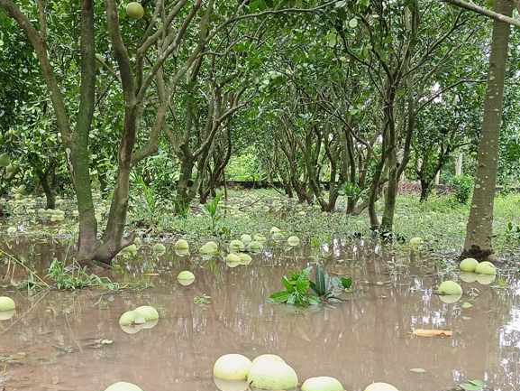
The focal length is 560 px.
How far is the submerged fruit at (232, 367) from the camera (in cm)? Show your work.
Endpoints: (213, 366), (251, 366)
Real span: about 23.6 cm
Apparent span = 251 - 213 = 38 px
Depth = focal length * real span / apparent span = 560 * 23.6 / 38 = 347.8 cm
